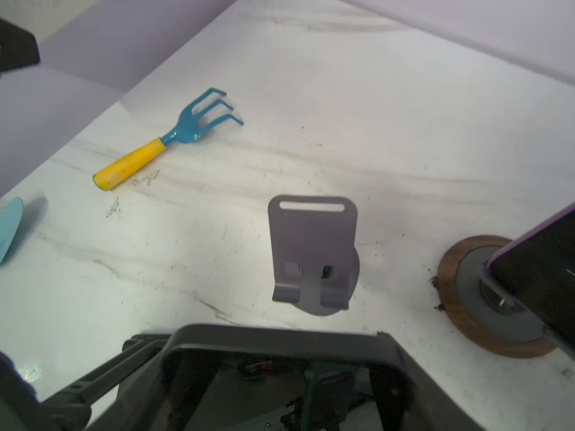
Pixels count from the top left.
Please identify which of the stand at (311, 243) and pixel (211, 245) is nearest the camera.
The stand at (311, 243)
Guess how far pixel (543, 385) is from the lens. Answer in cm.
Approximately 19.3 cm
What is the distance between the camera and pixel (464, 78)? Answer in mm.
Approximately 304 mm
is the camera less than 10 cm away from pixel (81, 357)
No
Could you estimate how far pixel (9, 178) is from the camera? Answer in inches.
Approximately 15.3 in
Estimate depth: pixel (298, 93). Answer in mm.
Approximately 338 mm
